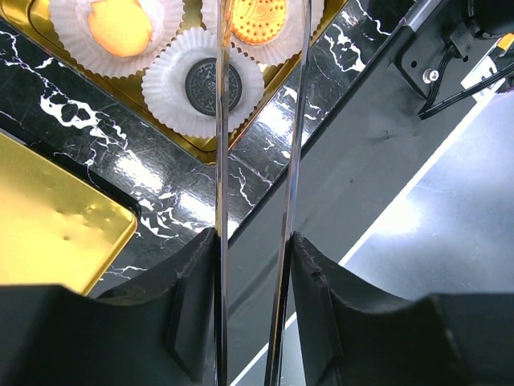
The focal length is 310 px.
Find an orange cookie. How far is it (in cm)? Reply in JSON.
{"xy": [258, 19], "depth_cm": 24.4}
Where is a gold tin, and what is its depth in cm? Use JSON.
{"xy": [63, 231], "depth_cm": 28.6}
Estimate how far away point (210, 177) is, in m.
0.300
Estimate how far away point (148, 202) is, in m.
0.296
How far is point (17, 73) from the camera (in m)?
0.238
